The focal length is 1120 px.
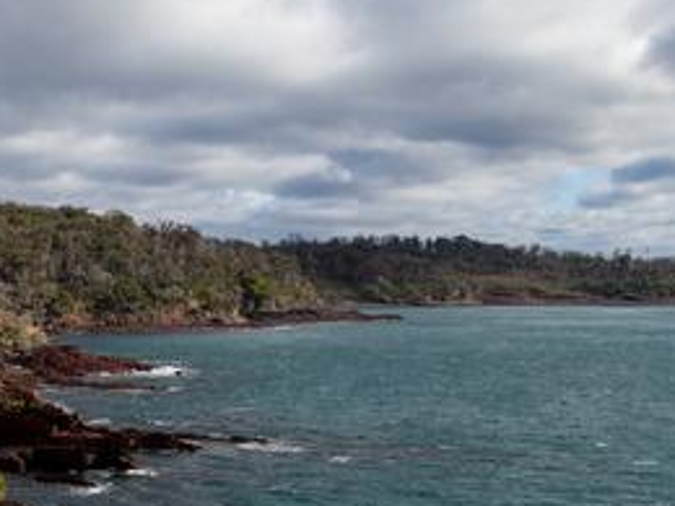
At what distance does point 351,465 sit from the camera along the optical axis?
7457 centimetres

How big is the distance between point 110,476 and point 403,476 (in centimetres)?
1853

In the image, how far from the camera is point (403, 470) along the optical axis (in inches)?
2887

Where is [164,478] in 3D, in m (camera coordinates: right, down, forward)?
(-10.66, 13.93, 68.30)

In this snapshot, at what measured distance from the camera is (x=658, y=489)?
69.7 m

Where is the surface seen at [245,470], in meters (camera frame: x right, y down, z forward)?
(-5.94, 13.98, 71.39)

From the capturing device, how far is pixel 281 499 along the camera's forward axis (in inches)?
2503

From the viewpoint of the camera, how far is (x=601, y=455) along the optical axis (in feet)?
265

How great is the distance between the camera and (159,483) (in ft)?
219

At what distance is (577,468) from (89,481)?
32.2m

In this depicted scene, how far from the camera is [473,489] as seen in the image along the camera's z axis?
224 feet

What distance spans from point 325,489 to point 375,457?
36.6ft

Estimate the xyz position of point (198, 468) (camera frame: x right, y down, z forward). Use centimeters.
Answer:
(-900, 1393, 7176)

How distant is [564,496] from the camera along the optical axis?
66.9 m

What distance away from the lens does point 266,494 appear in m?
64.8
